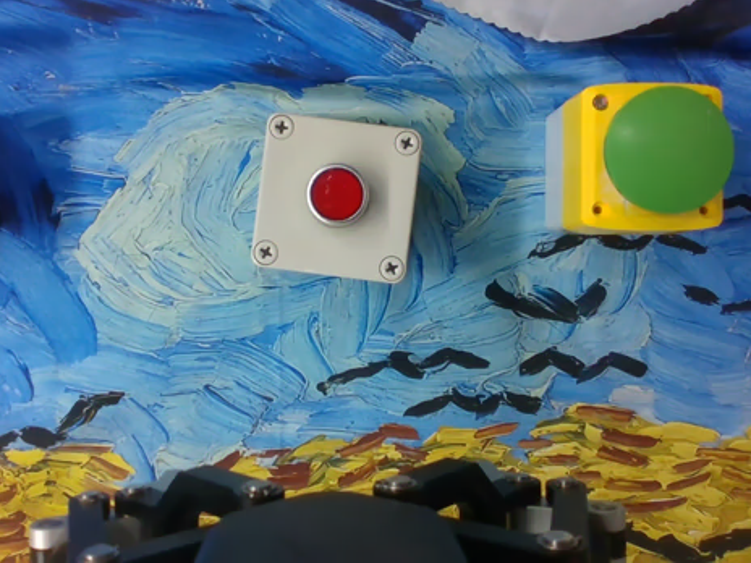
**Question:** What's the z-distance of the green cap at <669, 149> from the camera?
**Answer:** approx. 34.3 cm

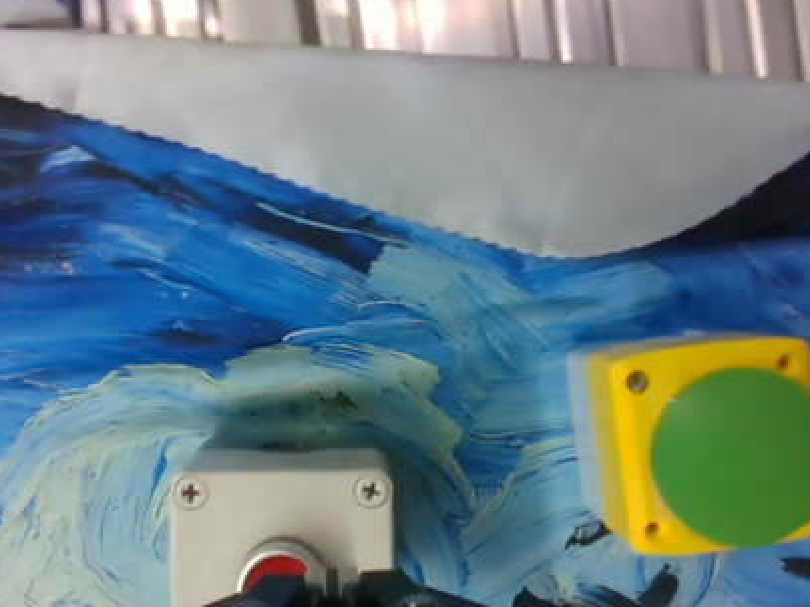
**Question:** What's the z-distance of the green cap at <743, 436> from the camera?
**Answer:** approx. 29.5 cm

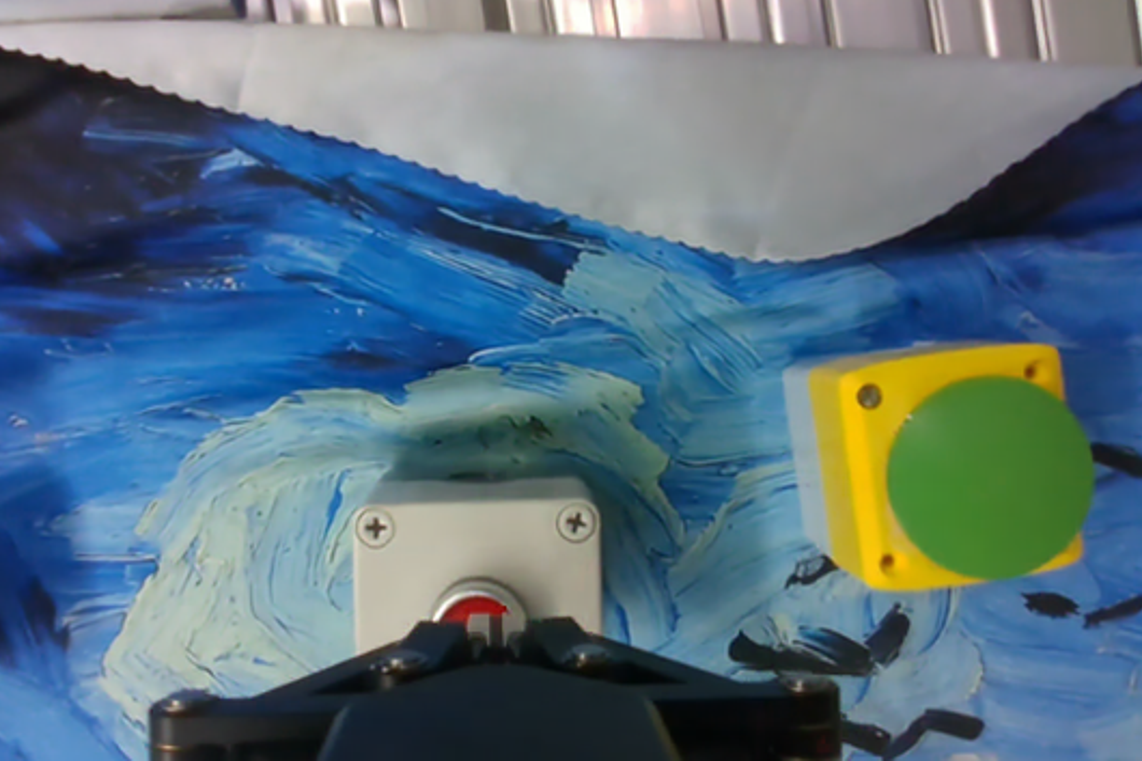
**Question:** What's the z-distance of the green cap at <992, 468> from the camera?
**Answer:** approx. 28.6 cm

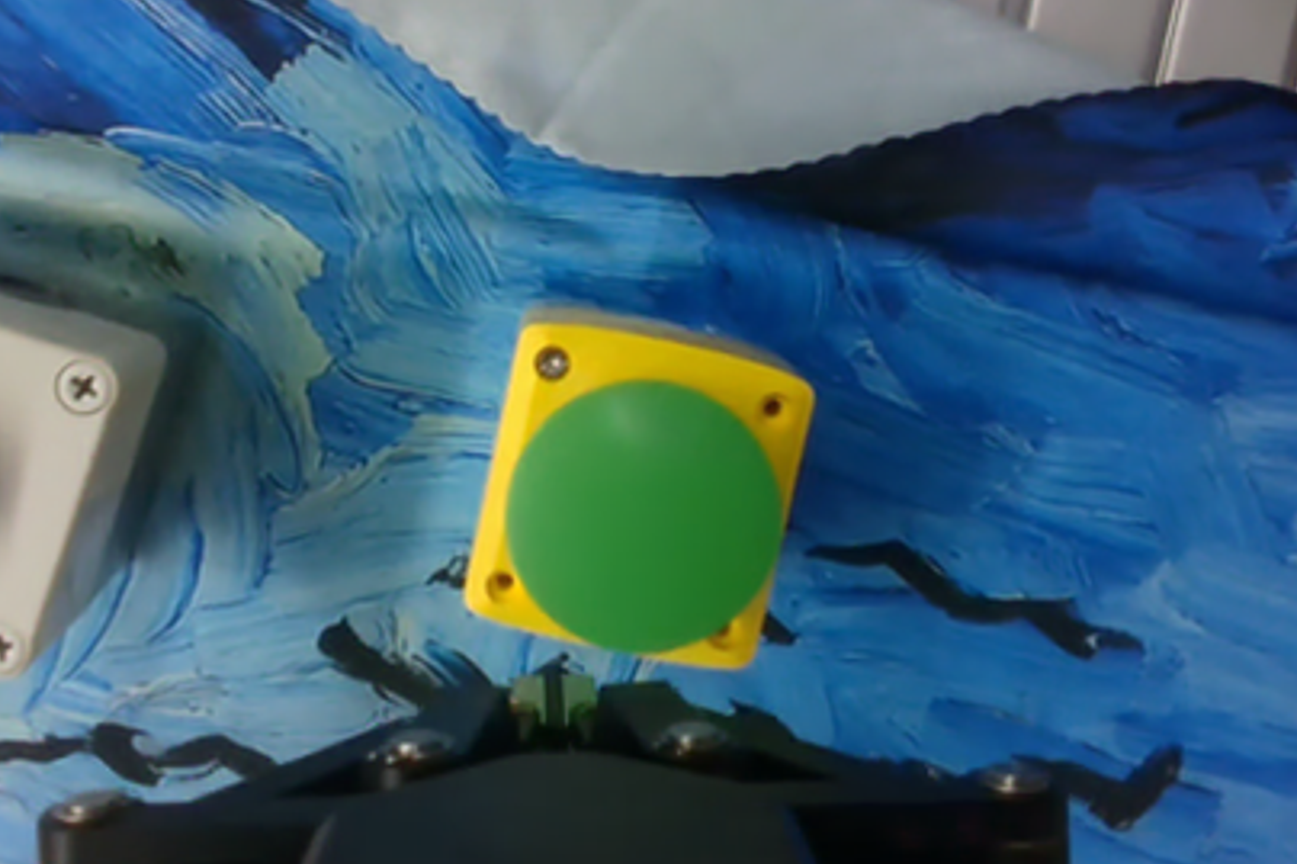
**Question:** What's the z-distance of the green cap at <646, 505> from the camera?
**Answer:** approx. 31.2 cm

